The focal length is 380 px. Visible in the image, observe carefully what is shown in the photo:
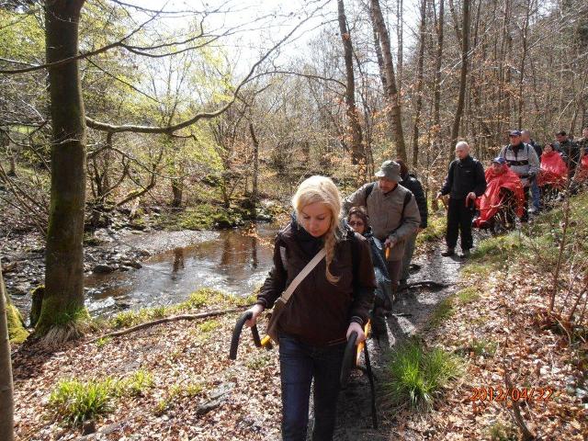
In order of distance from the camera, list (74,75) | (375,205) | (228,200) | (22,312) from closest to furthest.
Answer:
(375,205) < (74,75) < (22,312) < (228,200)

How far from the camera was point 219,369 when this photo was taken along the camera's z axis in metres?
5.14

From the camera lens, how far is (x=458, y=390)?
352 centimetres

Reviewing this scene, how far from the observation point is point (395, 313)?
5.79 m

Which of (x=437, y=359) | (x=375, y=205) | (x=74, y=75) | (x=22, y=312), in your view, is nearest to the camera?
(x=437, y=359)

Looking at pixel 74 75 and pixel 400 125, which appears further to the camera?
pixel 400 125

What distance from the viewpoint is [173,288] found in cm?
1195

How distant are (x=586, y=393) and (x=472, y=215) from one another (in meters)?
4.94

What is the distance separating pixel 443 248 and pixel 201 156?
10.2 meters

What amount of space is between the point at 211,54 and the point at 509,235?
46.8ft

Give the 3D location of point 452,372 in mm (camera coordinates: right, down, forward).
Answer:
(1520, 1458, 3686)

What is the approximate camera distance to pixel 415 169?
1241 centimetres

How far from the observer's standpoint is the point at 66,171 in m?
6.90

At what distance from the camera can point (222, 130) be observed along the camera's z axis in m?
24.3

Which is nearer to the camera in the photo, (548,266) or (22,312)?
(548,266)

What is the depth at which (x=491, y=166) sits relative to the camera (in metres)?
8.33

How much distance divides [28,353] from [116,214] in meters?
13.5

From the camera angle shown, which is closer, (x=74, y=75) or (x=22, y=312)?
(x=74, y=75)

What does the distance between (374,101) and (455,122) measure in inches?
125

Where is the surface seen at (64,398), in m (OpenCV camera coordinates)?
(-2.73, 2.12, 4.58)

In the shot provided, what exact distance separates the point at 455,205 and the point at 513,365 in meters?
4.60

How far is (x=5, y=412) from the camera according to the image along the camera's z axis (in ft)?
9.36

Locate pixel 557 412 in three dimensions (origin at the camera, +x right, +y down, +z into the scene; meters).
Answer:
(2.07, 1.51, 3.02)
